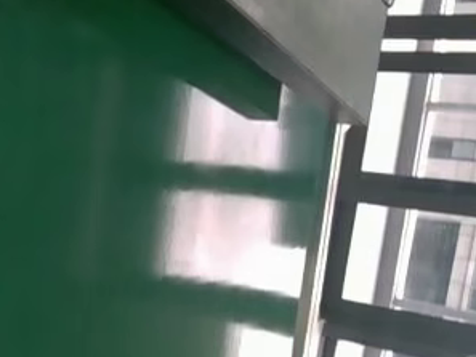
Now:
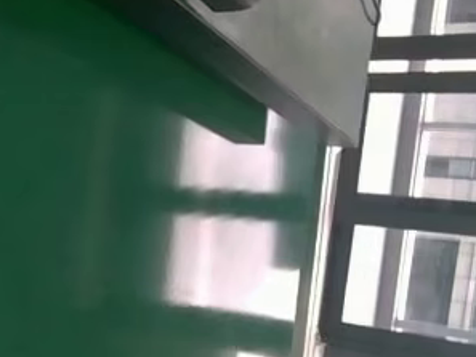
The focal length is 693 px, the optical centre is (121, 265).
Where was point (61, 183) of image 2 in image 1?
[86, 155]
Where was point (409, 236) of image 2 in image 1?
[411, 216]
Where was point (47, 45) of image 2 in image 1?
[77, 22]
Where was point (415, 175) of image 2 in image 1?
[420, 155]
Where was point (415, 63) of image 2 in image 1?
[424, 42]
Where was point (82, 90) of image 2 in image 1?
[108, 66]
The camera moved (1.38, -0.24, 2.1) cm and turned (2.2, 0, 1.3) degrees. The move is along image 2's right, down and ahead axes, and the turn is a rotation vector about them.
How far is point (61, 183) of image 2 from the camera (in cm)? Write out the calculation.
Same point in image 1: (86, 155)
Lens distortion: small
Without the rotation = (86, 155) rotated by (-2.2, 0, -1.3) degrees = (84, 183)
Disparity in x = 84 - 61 = 23 px
Pixels from centre = 84 - 121 = -37 px
Depth = (focal length * move right - pixels from centre * move ahead) / disparity = (693 * 1.38 - (-37) * 2.1) / 23 = (956.34 - (-77.7)) / 23 = 1034.04 / 23 = 45.0 cm
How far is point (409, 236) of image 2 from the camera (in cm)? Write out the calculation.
Same point in image 1: (411, 216)
Lens distortion: small
Without the rotation = (411, 216) rotated by (-2.2, 0, -1.3) degrees = (409, 236)
Disparity in x = 409 - 409 = 0 px, too small to triangulate
Depth by eye ≈ 325.6 cm
